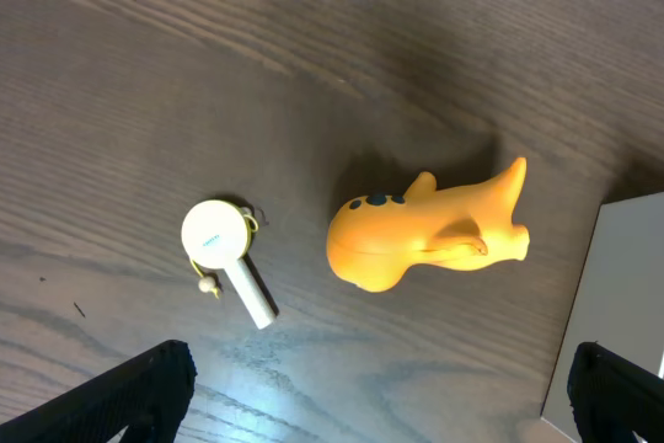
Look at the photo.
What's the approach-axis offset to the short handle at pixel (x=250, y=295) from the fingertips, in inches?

6.6 in

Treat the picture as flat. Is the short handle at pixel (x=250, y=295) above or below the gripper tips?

above

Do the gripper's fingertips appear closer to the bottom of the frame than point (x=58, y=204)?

yes

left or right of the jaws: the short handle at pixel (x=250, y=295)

left

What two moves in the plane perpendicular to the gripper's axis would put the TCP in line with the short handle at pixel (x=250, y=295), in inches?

left: 3.6 in; down: 4.2 in

